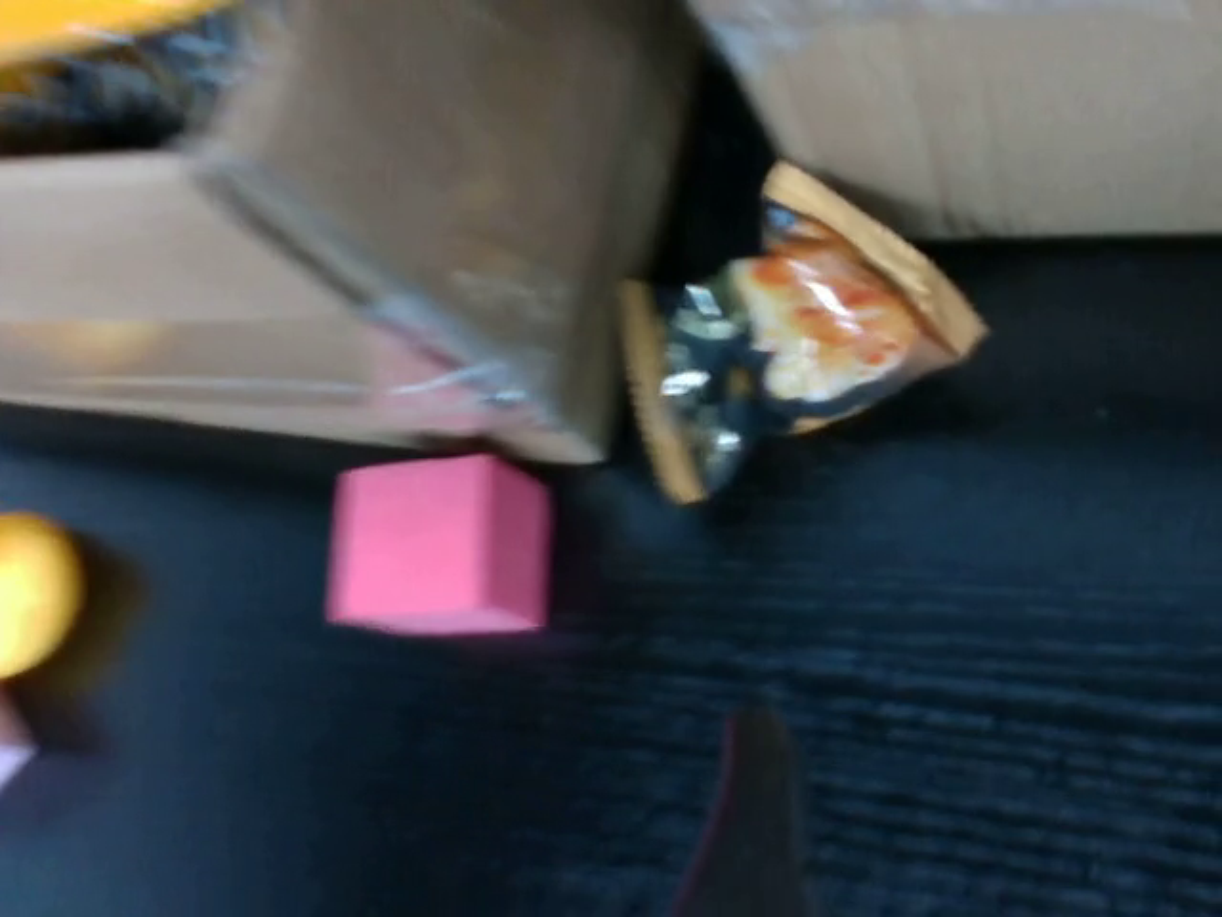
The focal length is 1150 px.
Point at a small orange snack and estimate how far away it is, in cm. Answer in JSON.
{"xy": [41, 562], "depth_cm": 34.6}
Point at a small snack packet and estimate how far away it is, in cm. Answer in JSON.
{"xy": [812, 329], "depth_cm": 26.3}
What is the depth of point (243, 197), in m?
0.17
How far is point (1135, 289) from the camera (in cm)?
26.4
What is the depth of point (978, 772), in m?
0.24
